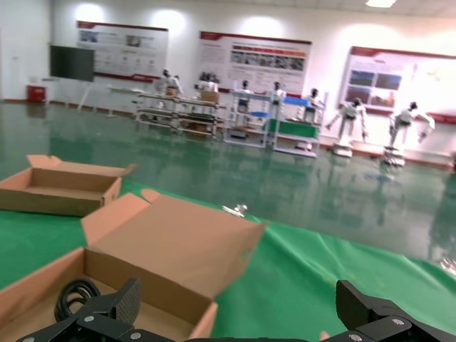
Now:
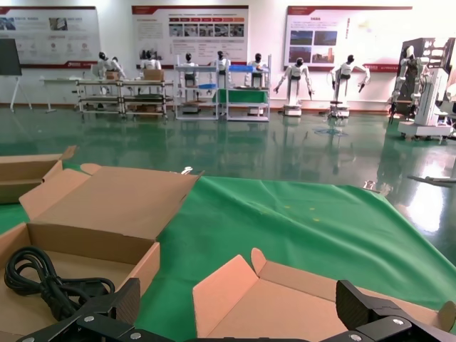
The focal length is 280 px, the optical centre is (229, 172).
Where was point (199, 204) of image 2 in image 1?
[254, 254]
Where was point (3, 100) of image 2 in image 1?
[74, 101]
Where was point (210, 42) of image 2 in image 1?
[268, 72]
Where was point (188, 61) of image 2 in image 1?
[244, 88]
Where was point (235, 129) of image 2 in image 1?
[280, 160]
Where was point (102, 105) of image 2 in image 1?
[157, 118]
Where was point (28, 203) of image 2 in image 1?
[88, 226]
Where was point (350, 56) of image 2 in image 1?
[413, 103]
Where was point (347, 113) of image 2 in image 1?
[402, 162]
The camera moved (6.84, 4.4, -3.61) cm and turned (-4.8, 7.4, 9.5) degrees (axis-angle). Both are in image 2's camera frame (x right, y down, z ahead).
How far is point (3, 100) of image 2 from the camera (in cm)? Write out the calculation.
Match in image 1: (74, 101)
Lens distortion: small
Without the rotation = (74, 101) rotated by (4.8, -7.4, -9.5) degrees = (5, 101)
Parallax in x = 5 - 3 = 2 px, too small to triangulate
Depth ≈ 583.1 cm
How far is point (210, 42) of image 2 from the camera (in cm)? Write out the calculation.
Match in image 1: (268, 72)
Lens distortion: small
Without the rotation = (268, 72) rotated by (4.8, -7.4, -9.5) degrees = (213, 43)
Parallax in x = 213 - 210 = 3 px, too small to triangulate
Depth ≈ 539.5 cm
